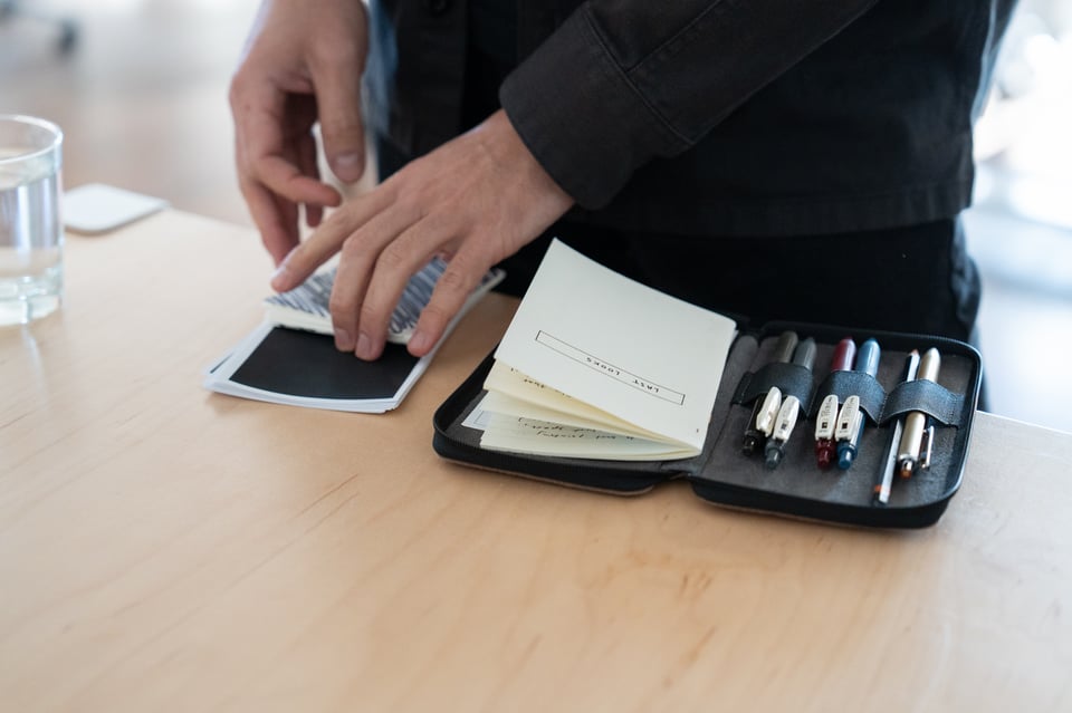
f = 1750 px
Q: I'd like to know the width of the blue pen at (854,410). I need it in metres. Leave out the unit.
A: 0.010
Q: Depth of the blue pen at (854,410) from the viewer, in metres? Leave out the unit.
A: 1.025
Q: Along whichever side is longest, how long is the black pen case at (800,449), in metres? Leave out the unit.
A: 0.312
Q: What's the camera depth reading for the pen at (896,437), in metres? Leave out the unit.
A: 1.013
